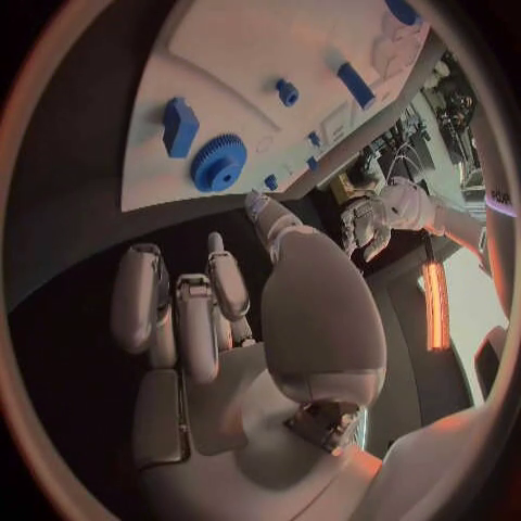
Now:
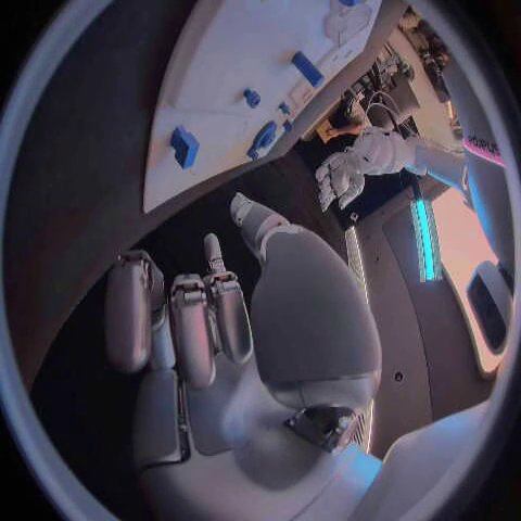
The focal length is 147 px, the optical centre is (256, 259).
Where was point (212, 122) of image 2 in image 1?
[228, 114]
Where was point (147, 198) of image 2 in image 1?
[125, 191]
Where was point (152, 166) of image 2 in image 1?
[133, 146]
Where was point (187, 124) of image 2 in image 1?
[191, 99]
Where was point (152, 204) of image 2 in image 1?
[132, 203]
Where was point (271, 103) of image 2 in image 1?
[303, 126]
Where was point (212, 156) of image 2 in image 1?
hidden
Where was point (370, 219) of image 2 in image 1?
[375, 279]
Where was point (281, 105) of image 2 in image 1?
[311, 135]
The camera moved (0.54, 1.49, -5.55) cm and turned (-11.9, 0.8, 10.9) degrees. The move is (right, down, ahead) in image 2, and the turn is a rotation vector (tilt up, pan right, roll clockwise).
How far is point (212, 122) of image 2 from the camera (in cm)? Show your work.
Match in image 1: (228, 114)
Lens distortion: too large to triangulate
Depth ~ 12.9 cm
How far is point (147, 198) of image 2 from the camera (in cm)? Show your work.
Match in image 1: (125, 191)
Lens distortion: too large to triangulate
Depth ~ 13.2 cm
